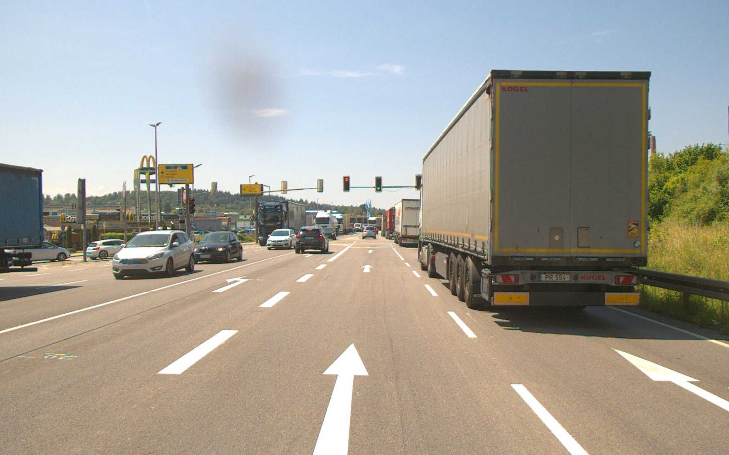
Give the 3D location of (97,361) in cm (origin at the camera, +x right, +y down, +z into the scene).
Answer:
(-303, 145, 749)

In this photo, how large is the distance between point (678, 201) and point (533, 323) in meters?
42.8

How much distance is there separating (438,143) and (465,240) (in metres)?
5.79

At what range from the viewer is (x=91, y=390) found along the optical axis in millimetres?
6219

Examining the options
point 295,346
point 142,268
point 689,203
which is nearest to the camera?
point 295,346

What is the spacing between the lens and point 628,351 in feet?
28.0

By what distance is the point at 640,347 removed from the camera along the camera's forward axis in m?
8.84

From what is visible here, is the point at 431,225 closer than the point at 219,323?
No

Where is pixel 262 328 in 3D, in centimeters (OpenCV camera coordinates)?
(-155, 148, 1004)

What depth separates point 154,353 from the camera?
311 inches

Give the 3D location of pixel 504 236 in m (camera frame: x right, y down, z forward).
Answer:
(2.14, 0.14, 10.07)

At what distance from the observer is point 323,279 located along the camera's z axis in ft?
65.2

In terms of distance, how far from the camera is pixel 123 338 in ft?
29.5

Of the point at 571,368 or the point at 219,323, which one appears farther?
the point at 219,323

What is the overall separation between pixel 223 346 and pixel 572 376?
171 inches

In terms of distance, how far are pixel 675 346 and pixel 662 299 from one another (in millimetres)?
4807

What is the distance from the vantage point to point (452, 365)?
7564 millimetres

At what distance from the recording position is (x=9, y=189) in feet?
56.1

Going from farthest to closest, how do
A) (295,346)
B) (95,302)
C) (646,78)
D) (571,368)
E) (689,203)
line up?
(689,203) → (95,302) → (646,78) → (295,346) → (571,368)

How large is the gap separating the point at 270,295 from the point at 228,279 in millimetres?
4317

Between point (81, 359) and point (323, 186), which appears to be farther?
point (323, 186)

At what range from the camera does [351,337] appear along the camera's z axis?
371 inches

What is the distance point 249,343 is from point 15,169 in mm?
11817
